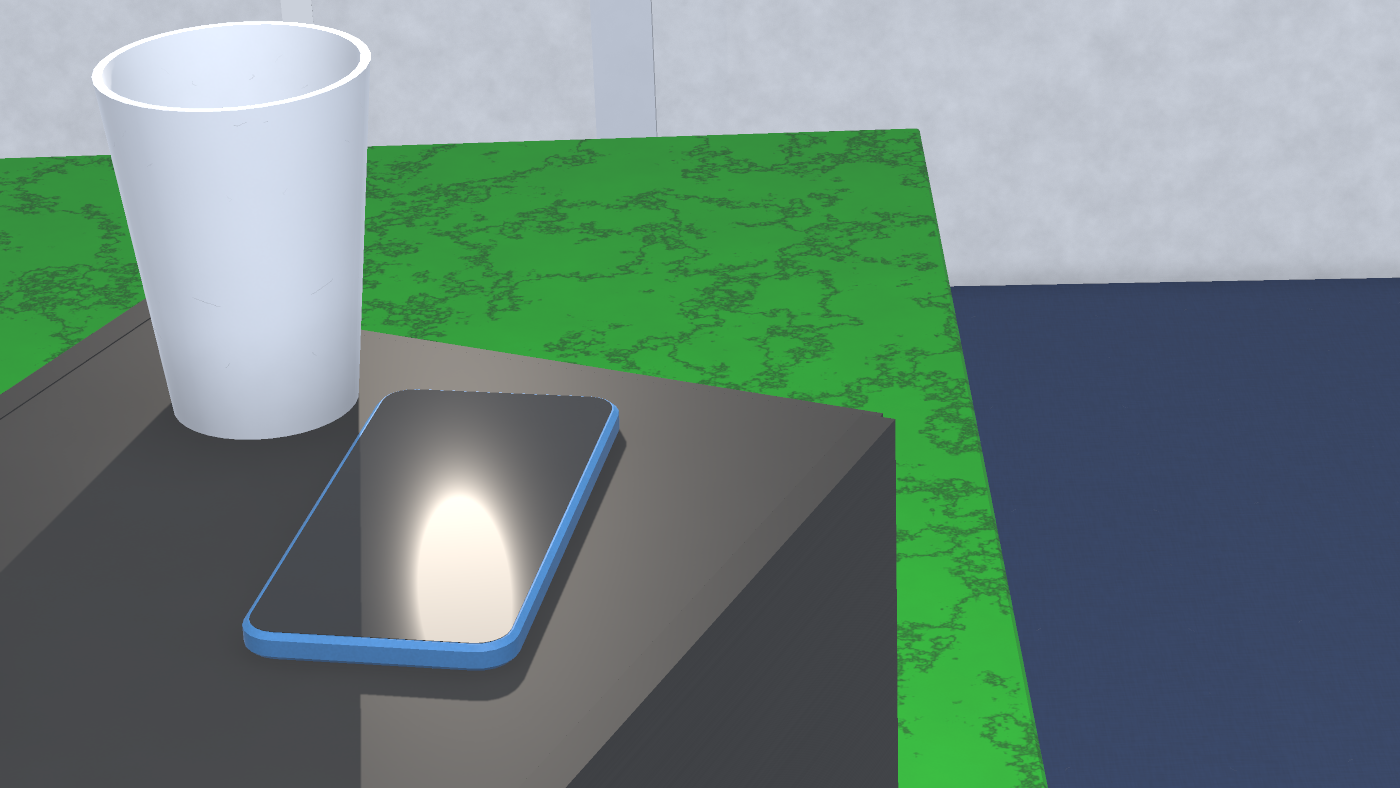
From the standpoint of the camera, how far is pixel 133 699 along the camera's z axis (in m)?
0.81

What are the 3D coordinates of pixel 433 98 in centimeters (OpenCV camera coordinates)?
(-36.1, -40.1, 417.6)

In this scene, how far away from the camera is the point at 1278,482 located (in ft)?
12.12

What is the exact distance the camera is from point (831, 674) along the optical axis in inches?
36.73

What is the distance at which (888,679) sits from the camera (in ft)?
3.23

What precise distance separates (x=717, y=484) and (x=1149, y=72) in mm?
3300

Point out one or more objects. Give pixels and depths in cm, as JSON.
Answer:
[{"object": "phone", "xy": [436, 532], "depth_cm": 87.7}]

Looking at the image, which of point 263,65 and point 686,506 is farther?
point 263,65

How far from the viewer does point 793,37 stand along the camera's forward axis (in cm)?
412.4

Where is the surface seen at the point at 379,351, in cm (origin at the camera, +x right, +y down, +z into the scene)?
(-10.5, -1.4, 101.3)

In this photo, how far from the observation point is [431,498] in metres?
0.90

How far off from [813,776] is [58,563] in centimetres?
23.4

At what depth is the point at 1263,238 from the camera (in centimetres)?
422.6

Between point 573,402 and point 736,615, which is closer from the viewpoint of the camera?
point 736,615

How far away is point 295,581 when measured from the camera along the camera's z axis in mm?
853

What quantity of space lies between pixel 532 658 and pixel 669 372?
3.129 feet

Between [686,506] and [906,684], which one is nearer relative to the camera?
[686,506]

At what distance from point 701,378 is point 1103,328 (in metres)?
2.42
